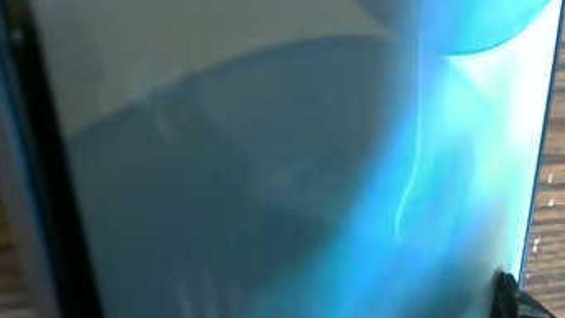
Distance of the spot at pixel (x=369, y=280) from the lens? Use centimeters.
8.9 centimeters

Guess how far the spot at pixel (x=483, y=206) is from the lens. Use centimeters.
9.0 centimeters

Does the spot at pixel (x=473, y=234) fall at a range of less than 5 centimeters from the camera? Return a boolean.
false

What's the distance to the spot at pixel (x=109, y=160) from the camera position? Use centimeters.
7.7 centimeters

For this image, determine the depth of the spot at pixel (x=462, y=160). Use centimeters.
8.5 centimeters

